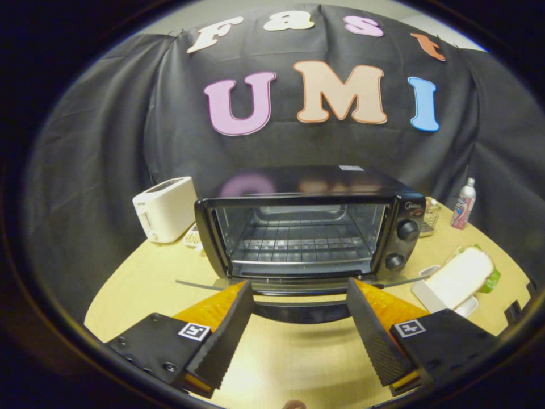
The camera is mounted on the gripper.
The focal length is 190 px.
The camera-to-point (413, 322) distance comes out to 5.1 centimeters.
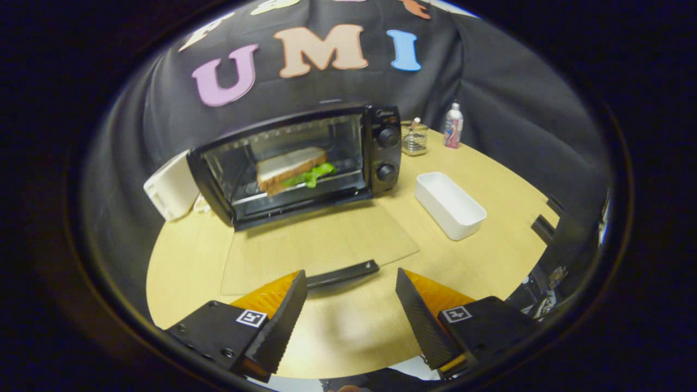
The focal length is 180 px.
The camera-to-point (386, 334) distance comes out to 14.2 centimeters.
